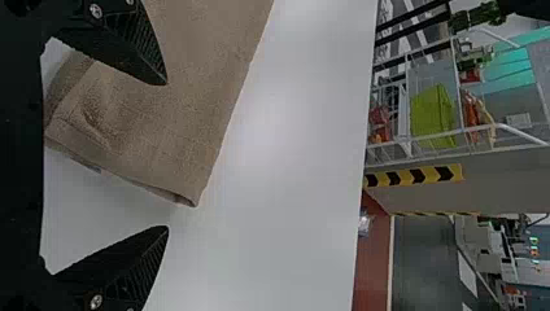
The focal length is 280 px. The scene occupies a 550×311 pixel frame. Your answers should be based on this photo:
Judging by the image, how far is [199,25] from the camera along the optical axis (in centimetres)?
36.3

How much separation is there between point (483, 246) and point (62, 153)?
23.743ft

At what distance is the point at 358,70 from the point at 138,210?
66.8 cm

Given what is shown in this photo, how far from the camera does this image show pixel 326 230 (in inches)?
20.69

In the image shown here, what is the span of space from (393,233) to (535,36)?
6.913 ft

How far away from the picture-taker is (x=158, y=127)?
0.295 m

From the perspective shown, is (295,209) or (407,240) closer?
(295,209)

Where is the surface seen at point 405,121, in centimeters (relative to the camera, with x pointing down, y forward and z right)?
(-25.5, 215.4, 96.8)

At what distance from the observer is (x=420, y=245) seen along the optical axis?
3.724m

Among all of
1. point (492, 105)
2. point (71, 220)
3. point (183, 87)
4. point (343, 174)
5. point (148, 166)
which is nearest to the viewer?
point (71, 220)

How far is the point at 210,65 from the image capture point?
0.361 metres

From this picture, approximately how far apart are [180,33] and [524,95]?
2.524 m

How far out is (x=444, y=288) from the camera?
4.278 m

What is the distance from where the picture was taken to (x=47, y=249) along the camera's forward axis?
22.2 centimetres

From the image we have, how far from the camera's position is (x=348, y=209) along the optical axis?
1.968 feet

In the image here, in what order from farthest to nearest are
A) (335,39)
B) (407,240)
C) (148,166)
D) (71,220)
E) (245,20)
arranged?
(407,240)
(335,39)
(245,20)
(148,166)
(71,220)

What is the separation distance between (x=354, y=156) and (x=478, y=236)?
6.646 metres

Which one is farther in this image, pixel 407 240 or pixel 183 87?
pixel 407 240

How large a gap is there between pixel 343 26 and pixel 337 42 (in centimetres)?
7.6

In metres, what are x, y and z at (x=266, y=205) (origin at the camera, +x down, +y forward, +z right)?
(0.075, 0.415, -0.019)

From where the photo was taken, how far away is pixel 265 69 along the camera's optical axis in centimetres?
46.4

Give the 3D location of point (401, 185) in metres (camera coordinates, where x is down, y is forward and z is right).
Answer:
(0.264, 2.341, 1.018)

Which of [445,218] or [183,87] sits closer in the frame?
[183,87]
